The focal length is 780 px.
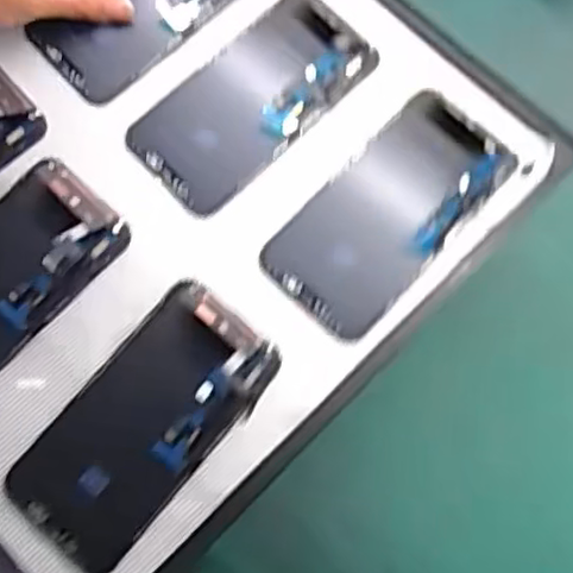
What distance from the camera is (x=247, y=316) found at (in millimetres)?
416

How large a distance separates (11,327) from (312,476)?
25.7cm

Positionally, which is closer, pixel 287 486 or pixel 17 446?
pixel 17 446

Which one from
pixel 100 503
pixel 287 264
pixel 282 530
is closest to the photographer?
pixel 100 503

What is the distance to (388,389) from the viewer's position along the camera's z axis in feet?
1.968

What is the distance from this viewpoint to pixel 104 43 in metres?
0.447

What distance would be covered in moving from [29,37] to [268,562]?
376 millimetres

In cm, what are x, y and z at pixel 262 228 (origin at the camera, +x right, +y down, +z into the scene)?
(-1.4, -3.2, 43.2)

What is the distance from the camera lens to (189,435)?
39.4 centimetres

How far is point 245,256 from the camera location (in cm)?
42.6

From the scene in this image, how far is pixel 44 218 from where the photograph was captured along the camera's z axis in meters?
0.415

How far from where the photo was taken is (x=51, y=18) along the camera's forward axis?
0.428 m

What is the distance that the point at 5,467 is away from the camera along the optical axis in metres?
0.387

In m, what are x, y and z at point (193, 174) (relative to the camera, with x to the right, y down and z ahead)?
(-0.053, -0.064, 0.434)

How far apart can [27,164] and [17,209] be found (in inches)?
1.08

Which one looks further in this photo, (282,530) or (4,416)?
(282,530)

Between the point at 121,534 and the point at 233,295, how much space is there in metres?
0.134

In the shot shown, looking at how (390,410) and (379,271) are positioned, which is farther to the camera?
(390,410)

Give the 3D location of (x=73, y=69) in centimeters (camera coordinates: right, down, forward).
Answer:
(-12.6, -12.8, 44.1)

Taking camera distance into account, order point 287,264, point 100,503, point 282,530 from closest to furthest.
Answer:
point 100,503
point 287,264
point 282,530

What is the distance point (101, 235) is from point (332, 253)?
12.6 centimetres

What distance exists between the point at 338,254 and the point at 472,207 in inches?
3.05

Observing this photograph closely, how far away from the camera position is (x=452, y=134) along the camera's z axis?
1.454 feet
